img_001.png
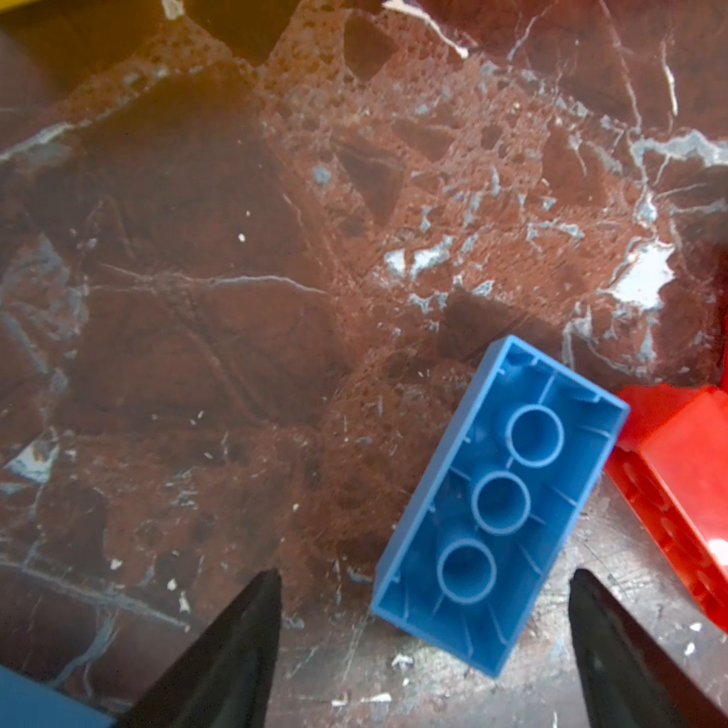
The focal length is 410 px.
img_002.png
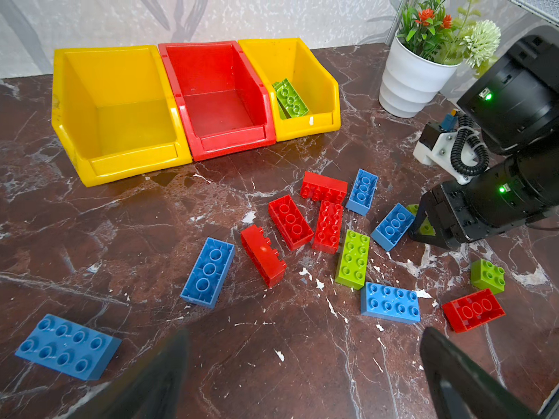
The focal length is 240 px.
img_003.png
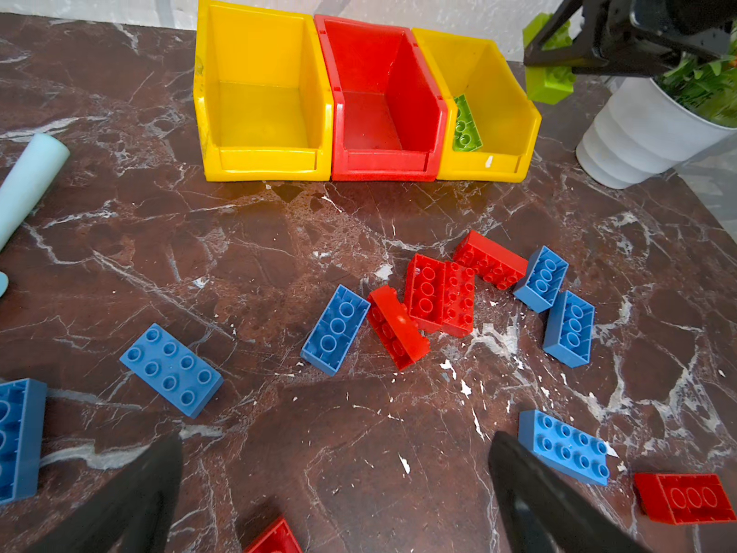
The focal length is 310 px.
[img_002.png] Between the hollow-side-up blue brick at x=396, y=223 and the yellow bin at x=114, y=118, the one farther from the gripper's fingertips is the yellow bin.
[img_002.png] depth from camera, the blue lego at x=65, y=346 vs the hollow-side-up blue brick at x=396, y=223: closer
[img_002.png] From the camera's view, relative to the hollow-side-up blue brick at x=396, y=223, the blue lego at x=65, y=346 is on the left.
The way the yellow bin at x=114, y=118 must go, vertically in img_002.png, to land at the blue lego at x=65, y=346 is down.
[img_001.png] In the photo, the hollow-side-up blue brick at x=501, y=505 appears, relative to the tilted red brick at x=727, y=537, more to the left.
